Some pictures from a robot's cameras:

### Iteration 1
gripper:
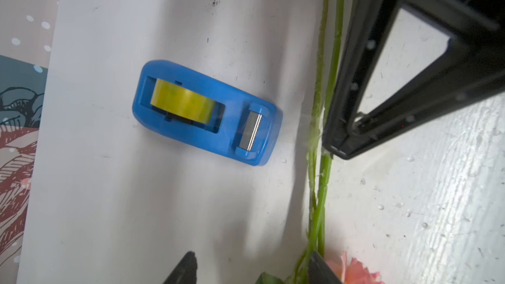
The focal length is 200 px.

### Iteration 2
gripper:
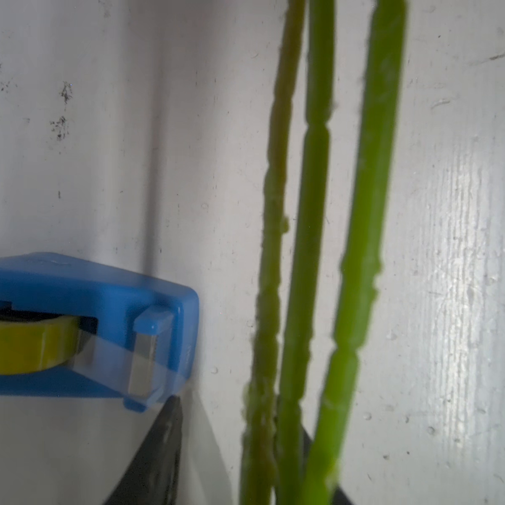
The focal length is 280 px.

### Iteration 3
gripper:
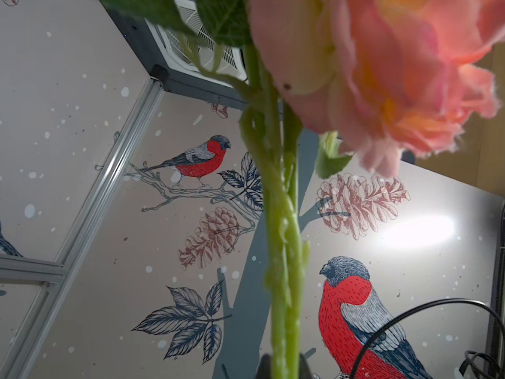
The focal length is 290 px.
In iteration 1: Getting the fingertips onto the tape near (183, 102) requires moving 5 centimeters left, 5 centimeters up and 7 centimeters forward.
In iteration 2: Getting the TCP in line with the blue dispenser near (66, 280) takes 7 centimeters left and 2 centimeters up.
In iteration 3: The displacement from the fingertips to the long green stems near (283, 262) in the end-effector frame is 0 centimeters right, 4 centimeters up and 0 centimeters back.
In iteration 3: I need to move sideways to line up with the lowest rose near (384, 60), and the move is 2 centimeters right.
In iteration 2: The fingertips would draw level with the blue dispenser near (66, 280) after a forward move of 5 centimeters.
